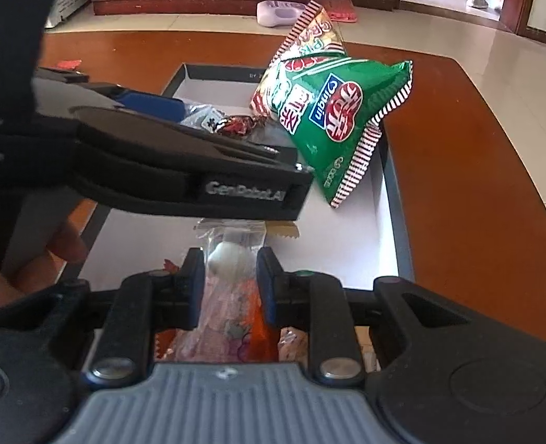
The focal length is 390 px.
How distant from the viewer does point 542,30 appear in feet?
6.575

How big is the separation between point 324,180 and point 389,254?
7.2 cm

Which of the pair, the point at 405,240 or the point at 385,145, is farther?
the point at 385,145

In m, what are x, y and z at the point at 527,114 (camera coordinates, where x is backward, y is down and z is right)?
(-1.328, -0.395, 1.083)

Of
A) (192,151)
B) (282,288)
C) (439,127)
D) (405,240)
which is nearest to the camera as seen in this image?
(282,288)

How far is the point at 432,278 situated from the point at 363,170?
8.8cm

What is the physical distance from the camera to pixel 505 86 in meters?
1.469

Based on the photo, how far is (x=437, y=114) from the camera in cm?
37.2

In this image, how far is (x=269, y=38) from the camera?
0.466m

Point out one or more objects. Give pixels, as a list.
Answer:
- clear packet (230, 258)

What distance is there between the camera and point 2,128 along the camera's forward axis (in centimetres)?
7.6

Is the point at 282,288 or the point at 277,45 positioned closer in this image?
the point at 282,288

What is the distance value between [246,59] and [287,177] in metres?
0.328

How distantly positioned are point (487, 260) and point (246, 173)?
20.8cm

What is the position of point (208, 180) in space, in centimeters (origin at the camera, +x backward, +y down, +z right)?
(-12.5, -1.3, -2.1)

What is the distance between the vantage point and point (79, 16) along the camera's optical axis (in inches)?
68.53

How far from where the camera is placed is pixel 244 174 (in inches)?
5.24

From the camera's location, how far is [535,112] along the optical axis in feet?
4.418
